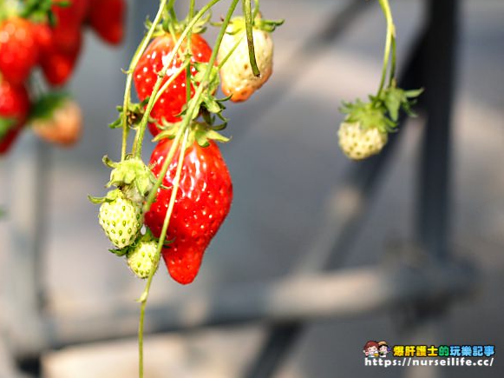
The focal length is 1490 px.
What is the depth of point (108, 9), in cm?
82.2
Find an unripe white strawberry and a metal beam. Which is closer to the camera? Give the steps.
Unripe white strawberry: pixel (241, 61), depth ≈ 53.4 cm
Metal beam: pixel (260, 306), depth ≈ 117.5 cm
Comparison: 53.4 < 117.5
Closer to the camera: unripe white strawberry
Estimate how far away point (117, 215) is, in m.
0.48
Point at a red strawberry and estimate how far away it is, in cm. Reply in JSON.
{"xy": [189, 204], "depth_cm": 53.1}
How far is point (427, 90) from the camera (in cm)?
125.0
